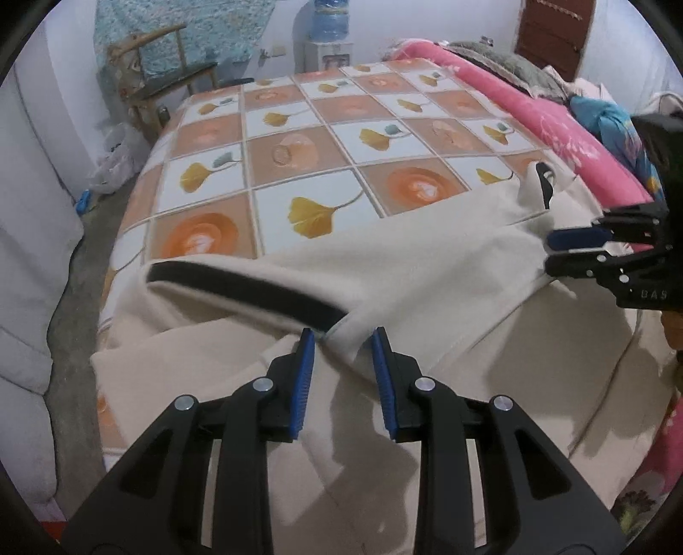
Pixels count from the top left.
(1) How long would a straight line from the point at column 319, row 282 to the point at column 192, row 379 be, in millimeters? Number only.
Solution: 86
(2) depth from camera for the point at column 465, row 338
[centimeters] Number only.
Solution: 12.3
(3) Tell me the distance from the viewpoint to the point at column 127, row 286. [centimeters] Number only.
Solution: 12.7
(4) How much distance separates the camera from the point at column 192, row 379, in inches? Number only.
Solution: 4.4
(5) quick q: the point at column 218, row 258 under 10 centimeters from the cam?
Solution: no
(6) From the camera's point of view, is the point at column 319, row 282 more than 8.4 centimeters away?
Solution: yes
